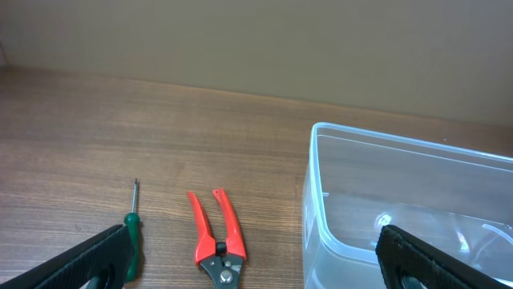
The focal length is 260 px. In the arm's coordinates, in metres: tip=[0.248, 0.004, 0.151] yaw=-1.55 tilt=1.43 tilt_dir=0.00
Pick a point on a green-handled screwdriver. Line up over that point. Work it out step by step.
Green-handled screwdriver: pixel (132, 220)
Going straight down, the gripper lands: below the image
Offset right in the image ~ -0.110 m
Offset up in the image ~ 0.123 m
Image right, in the arm's axes = (cos(yaw), sin(yaw)) = (cos(-1.55), sin(-1.55)) = (0.021, -1.000)
Image up, in the arm's axes = (-sin(yaw), cos(yaw)) = (1.000, 0.021)
Move = offset right * image right + offset up * image up = -0.110 * (0.021, -1.000) + 0.123 * (1.000, 0.021) = (0.121, 0.113) m
Goal = tip + move = (0.248, 0.004) + (0.121, 0.113) = (0.369, 0.117) m
Length of the move = sqrt(0.121**2 + 0.113**2) = 0.166 m
Lined up already (within 0.02 m)? 0.166 >= 0.02, so no
